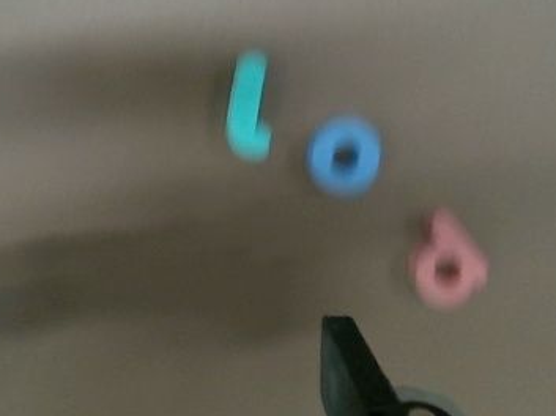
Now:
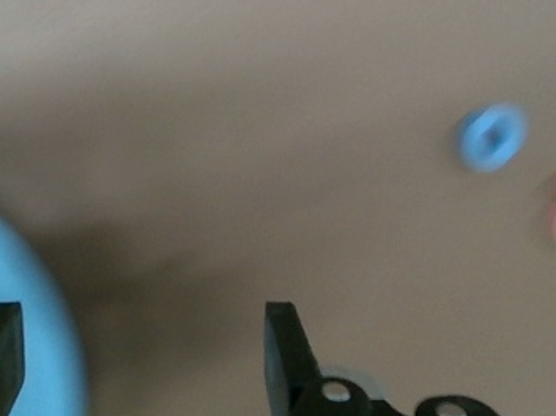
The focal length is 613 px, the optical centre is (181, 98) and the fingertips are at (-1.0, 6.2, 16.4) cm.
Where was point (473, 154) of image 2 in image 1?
[323, 173]
